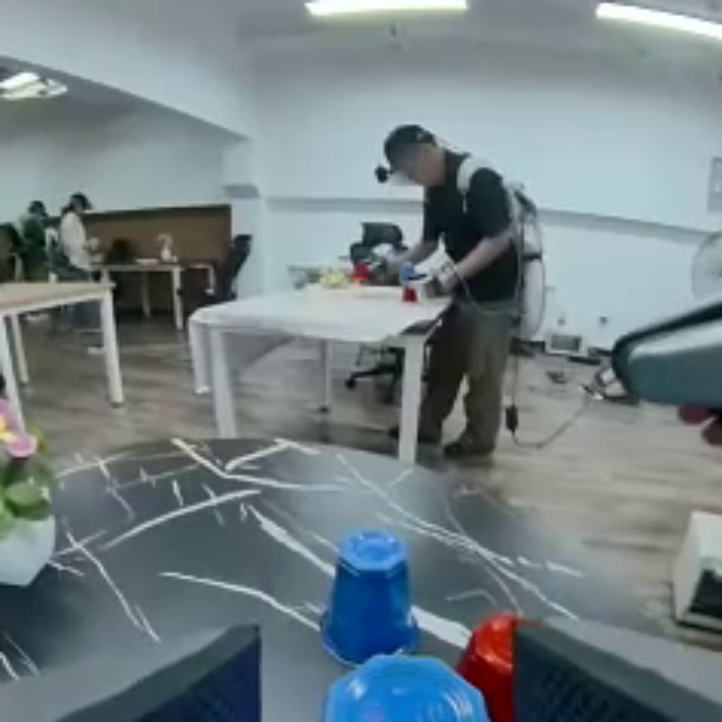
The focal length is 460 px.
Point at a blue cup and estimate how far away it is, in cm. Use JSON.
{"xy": [367, 622], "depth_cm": 29.6}
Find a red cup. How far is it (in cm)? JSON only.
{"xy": [488, 653], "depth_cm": 22.6}
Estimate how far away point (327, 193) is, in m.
4.304
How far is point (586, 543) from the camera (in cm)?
163.0
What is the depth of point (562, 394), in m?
3.265
